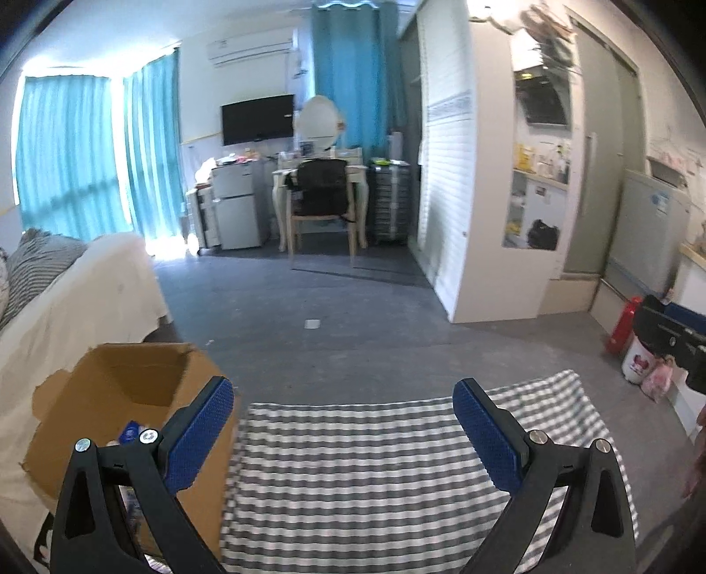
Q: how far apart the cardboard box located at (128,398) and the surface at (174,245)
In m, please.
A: Estimated: 2.92 m.
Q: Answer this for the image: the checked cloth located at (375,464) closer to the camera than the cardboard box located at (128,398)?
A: Yes
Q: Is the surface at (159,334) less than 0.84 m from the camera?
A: No
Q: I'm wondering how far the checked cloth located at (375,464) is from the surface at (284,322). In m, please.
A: Best guess: 1.19 m.
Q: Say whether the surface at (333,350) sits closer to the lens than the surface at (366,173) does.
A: Yes
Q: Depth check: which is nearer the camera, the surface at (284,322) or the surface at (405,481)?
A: The closer one is the surface at (405,481).
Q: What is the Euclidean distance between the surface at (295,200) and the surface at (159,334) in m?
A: About 1.24 m.
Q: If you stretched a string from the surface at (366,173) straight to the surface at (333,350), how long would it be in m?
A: Roughly 1.67 m in a straight line.
